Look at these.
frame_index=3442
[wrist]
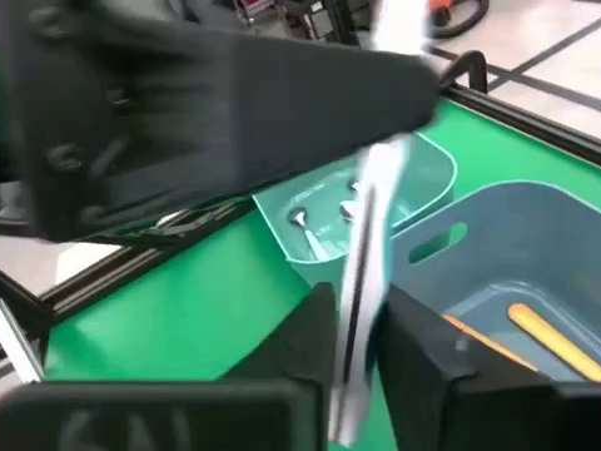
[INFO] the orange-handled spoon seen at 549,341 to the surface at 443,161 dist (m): 0.183
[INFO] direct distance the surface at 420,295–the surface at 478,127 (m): 0.330
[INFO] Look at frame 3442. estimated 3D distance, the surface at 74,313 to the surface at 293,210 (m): 0.351
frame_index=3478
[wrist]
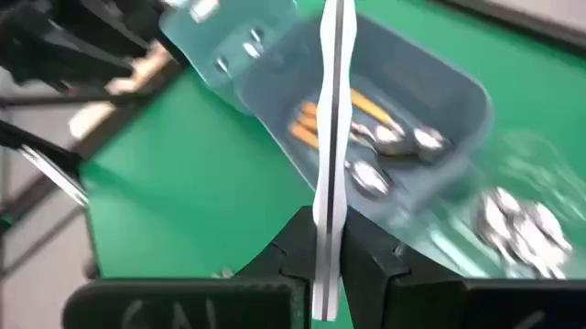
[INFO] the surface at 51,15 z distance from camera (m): 0.234
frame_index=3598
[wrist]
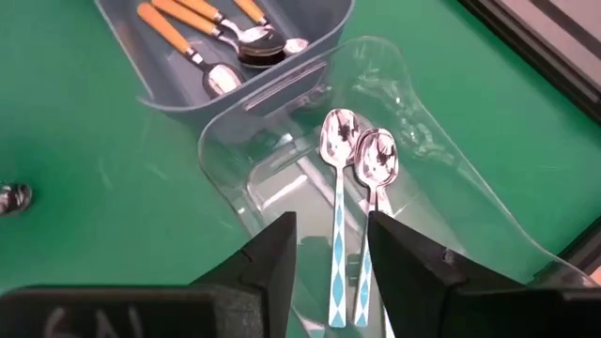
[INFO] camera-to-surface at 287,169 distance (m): 0.308
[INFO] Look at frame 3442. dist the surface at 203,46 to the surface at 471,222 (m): 0.313
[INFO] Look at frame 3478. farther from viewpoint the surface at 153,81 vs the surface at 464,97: surface at 153,81
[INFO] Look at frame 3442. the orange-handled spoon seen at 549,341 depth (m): 0.333
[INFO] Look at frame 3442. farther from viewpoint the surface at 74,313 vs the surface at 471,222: surface at 74,313
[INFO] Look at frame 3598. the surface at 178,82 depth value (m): 0.332
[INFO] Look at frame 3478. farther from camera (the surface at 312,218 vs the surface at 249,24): surface at 249,24
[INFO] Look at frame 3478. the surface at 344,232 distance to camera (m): 0.087
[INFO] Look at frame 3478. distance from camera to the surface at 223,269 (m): 0.417
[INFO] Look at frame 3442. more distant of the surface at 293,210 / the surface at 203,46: surface at 293,210
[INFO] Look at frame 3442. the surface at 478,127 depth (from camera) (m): 0.577
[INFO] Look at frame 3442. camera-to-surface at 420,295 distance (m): 0.365
